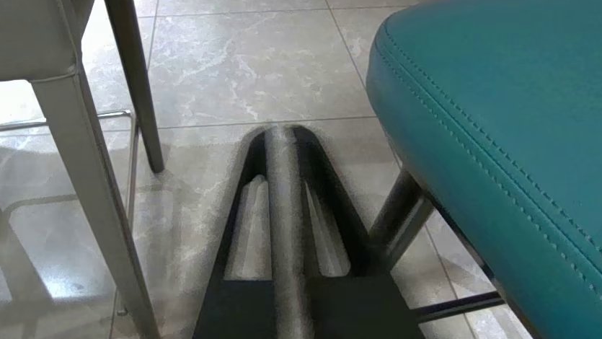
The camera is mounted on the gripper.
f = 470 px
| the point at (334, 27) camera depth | 1466 mm. |
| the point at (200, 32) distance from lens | 1400 mm. |
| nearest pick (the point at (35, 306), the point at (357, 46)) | The point at (35, 306). |
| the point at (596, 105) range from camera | 219 mm. |
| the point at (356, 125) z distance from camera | 1132 mm. |
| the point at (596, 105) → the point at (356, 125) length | 916 mm. |
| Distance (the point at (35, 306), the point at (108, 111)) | 485 mm. |
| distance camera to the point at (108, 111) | 1050 mm. |
